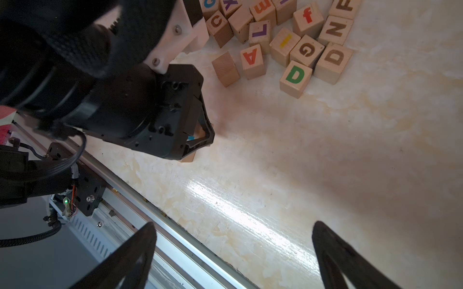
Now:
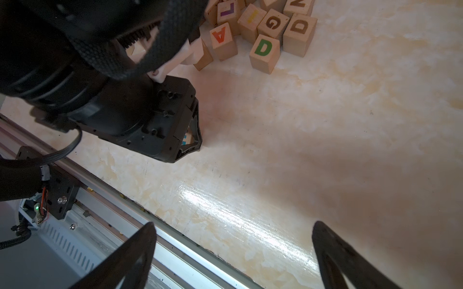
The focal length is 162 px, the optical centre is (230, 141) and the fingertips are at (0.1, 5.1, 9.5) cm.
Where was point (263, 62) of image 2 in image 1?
[294, 89]
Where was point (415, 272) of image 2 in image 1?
out of view
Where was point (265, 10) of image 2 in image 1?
[299, 35]
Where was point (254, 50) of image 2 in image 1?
[285, 77]
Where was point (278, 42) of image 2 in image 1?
[310, 70]
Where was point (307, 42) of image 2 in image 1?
[340, 73]
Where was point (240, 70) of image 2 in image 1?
[268, 91]
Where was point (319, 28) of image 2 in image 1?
[353, 56]
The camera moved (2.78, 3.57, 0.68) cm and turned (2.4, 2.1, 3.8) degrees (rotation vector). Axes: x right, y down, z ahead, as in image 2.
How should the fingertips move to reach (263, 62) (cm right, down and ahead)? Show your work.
Match in image 1: (294, 89)
Lens distortion: small
Without the rotation = (294, 89) rotated by (-2.4, -2.1, -3.8) degrees = (283, 93)
Disparity in y = 93 - 62 = 31 px
Pixels from centre = 93 - 141 = -48 px
Depth = (focal length · move down - pixels from centre · move ahead) / disparity = (162 · 3.57 - (-48) · 0.68) / 31 = (578.34 - (-32.64)) / 31 = 610.98 / 31 = 19.7 cm
Right of the camera ≈ 4.0 cm
Down from the camera ≈ -9.0 cm
From the fingertips = (right, down, depth) - fingertips = (4.0, -9.0, 19.7) - (0.1, 5.1, 9.5) = (3.9, -14.1, 10.2) cm
Between the fingers? no
